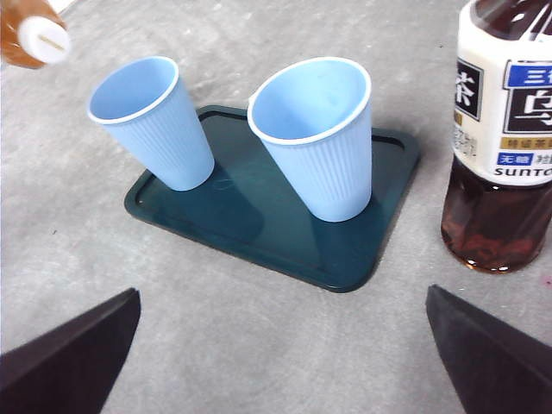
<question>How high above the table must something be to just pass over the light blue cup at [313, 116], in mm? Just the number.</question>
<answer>108</answer>
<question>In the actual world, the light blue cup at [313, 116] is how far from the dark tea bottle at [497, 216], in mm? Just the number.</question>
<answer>149</answer>
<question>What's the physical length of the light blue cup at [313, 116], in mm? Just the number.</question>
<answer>114</answer>
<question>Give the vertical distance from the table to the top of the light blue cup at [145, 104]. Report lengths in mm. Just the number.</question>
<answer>106</answer>
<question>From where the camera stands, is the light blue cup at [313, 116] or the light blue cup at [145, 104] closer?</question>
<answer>light blue cup at [313, 116]</answer>
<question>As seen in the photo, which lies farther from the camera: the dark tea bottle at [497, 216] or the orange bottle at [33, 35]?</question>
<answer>orange bottle</answer>
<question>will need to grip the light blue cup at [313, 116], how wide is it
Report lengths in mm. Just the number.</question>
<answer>72</answer>
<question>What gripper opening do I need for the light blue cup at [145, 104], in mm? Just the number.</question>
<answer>69</answer>
